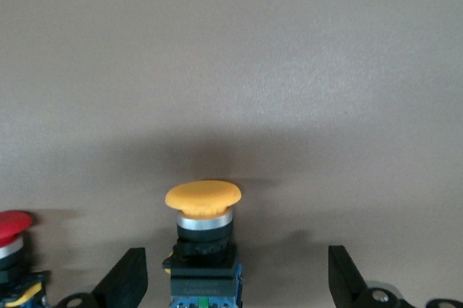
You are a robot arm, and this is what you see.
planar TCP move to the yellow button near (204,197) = 2 centimetres left / 3 centimetres up.
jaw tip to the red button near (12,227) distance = 12 centimetres.
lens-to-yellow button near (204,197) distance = 16 centimetres.
